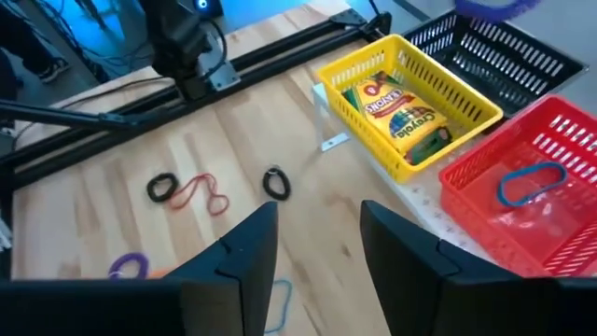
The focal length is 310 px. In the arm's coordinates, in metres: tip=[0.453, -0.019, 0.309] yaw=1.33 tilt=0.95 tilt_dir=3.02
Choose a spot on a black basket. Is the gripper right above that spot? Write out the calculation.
Black basket: pixel (515, 68)
Going straight down, the gripper lands at: (348, 323)
Error right in the image ≈ 0.219 m
Error up in the image ≈ 0.242 m
Image right, in the arm's axes = (cos(yaw), sin(yaw)) = (cos(1.33), sin(1.33)) = (0.238, 0.971)
Image up, in the arm's axes = (-sin(yaw), cos(yaw)) = (-0.971, 0.238)
Move = error right × image right + error up × image up = 0.219 × (0.238, 0.971) + 0.242 × (-0.971, 0.238) = (-0.183, 0.270) m
Goal = tip + move = (0.453, -0.019) + (-0.183, 0.270) = (0.270, 0.251) m
Length of the move = √((-0.183)² + 0.270²) = 0.326 m
Lined up (within 0.02 m)? 0.326 ≥ 0.02, so no
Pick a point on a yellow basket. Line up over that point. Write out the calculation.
Yellow basket: pixel (390, 55)
Going straight down, the gripper lands at: (348, 323)
Error right in the image ≈ 0.078 m
Error up in the image ≈ 0.262 m
Image right, in the arm's axes = (cos(yaw), sin(yaw)) = (cos(1.33), sin(1.33)) = (0.238, 0.971)
Image up, in the arm's axes = (-sin(yaw), cos(yaw)) = (-0.971, 0.238)
Move = error right × image right + error up × image up = 0.078 × (0.238, 0.971) + 0.262 × (-0.971, 0.238) = (-0.236, 0.138) m
Goal = tip + move = (0.453, -0.019) + (-0.236, 0.138) = (0.217, 0.119) m
Length of the move = √((-0.236)² + 0.138²) = 0.273 m
Lined up before moving (within 0.02 m)? 0.273 ≥ 0.02, so no
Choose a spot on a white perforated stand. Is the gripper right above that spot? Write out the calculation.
White perforated stand: pixel (417, 192)
Going straight down, the gripper lands at: (348, 323)
Error right in the image ≈ 0.080 m
Error up in the image ≈ 0.100 m
Image right, in the arm's axes = (cos(yaw), sin(yaw)) = (cos(1.33), sin(1.33)) = (0.238, 0.971)
Image up, in the arm's axes = (-sin(yaw), cos(yaw)) = (-0.971, 0.238)
Move = error right × image right + error up × image up = 0.080 × (0.238, 0.971) + 0.100 × (-0.971, 0.238) = (-0.078, 0.101) m
Goal = tip + move = (0.453, -0.019) + (-0.078, 0.101) = (0.375, 0.082) m
Length of the move = √((-0.078)² + 0.101²) = 0.128 m
Lined up (within 0.02 m)? 0.128 ≥ 0.02, so no
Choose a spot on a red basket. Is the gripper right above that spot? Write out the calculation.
Red basket: pixel (537, 236)
Going straight down, the gripper lands at: (348, 323)
Error right in the image ≈ 0.173 m
Error up in the image ≈ 0.050 m
Image right, in the arm's axes = (cos(yaw), sin(yaw)) = (cos(1.33), sin(1.33)) = (0.238, 0.971)
Image up, in the arm's axes = (-sin(yaw), cos(yaw)) = (-0.971, 0.238)
Move = error right × image right + error up × image up = 0.173 × (0.238, 0.971) + 0.050 × (-0.971, 0.238) = (-0.007, 0.180) m
Goal = tip + move = (0.453, -0.019) + (-0.007, 0.180) = (0.446, 0.161) m
Length of the move = √((-0.007)² + 0.180²) = 0.180 m
Lined up (within 0.02 m)? 0.180 ≥ 0.02, so no
